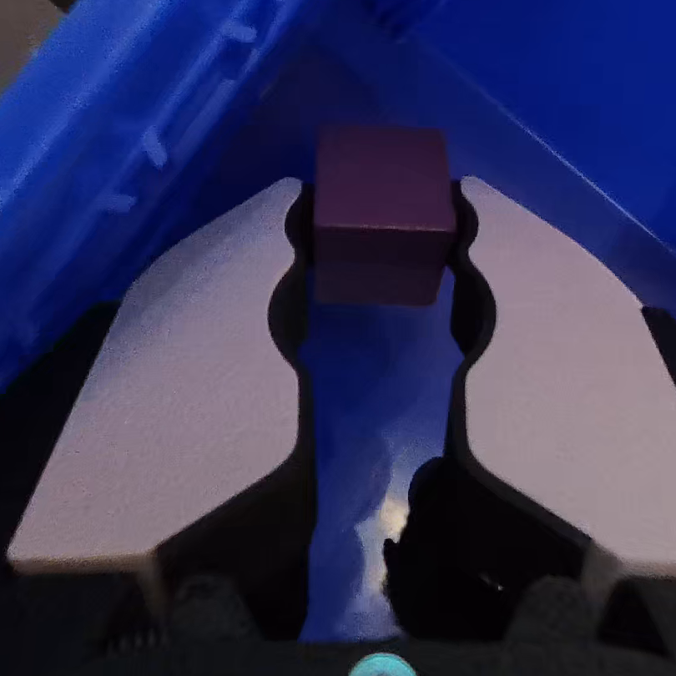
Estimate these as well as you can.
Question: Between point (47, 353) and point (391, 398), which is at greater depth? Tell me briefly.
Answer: Point (391, 398), it's more distant.

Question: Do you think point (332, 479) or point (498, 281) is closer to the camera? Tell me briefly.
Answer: Looks like point (498, 281).

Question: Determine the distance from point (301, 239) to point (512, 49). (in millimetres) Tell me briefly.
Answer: approx 61mm

